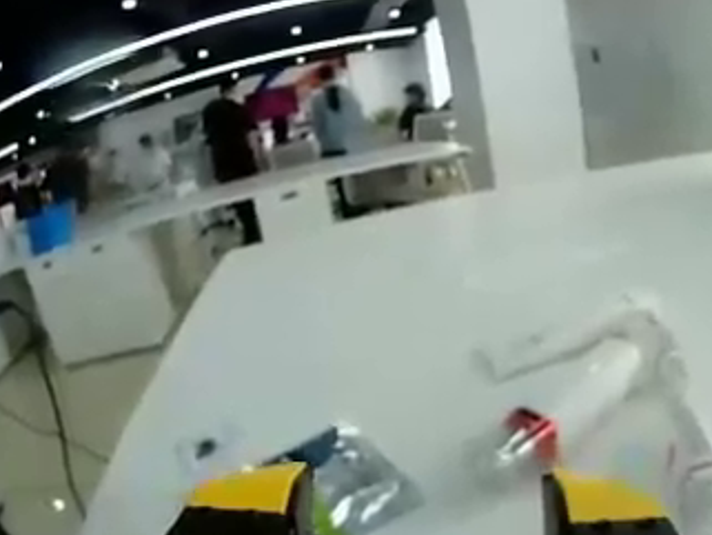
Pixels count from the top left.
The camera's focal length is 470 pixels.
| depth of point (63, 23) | 3.34m |
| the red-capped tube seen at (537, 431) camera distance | 0.28m |
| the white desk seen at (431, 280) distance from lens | 0.69m |
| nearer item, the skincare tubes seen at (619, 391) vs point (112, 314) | The skincare tubes seen at (619, 391) |
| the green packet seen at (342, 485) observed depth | 0.33m |
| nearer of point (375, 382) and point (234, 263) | Point (375, 382) |
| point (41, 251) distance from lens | 2.54m |
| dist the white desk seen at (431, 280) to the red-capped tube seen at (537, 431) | 0.42m |
